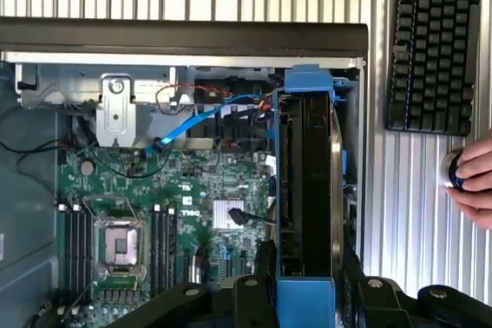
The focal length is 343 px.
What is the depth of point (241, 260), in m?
0.500
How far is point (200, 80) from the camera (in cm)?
41.6
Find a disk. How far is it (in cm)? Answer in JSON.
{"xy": [303, 175], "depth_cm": 13.1}
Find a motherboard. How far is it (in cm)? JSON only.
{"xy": [173, 209], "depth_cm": 48.4}
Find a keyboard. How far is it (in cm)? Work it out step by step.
Position in the image: (435, 19)
Edge pixels: (396, 19), (478, 25)
Apparent size = sqrt((478 - 396)^2 + (25 - 19)^2) = 82 px
Physical size: about 12.0 cm
Distance = focal length * physical size / apparent size = 343 * 12.0 / 82 = 50.2 cm
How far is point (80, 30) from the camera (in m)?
0.347
